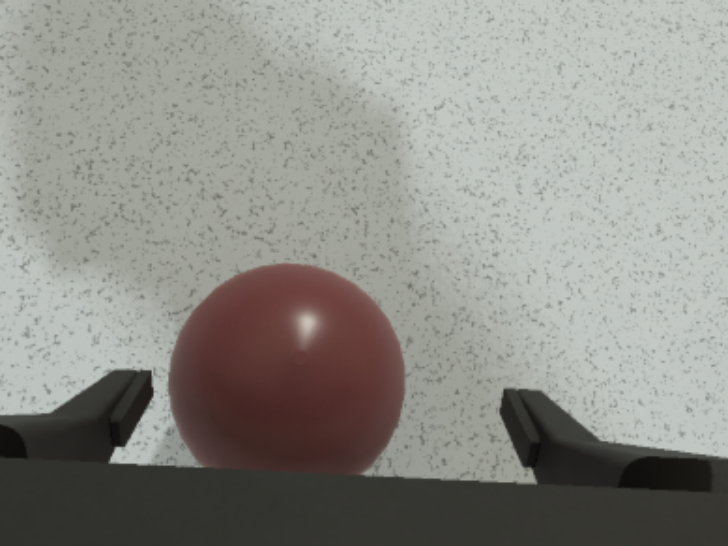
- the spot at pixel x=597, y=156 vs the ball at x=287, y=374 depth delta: 0.104 m
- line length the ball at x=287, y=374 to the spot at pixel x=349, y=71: 0.130 m
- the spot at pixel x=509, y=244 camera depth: 0.204 m
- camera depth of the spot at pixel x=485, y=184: 0.210 m
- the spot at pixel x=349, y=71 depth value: 0.214 m
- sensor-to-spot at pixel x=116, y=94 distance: 0.194 m
